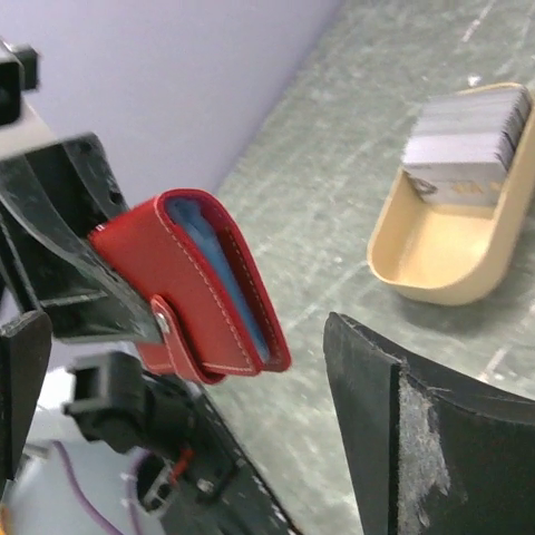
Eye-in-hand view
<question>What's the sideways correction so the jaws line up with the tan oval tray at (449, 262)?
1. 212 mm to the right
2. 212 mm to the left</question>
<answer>1</answer>
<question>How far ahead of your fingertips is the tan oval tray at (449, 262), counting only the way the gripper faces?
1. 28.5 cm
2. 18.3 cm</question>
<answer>2</answer>
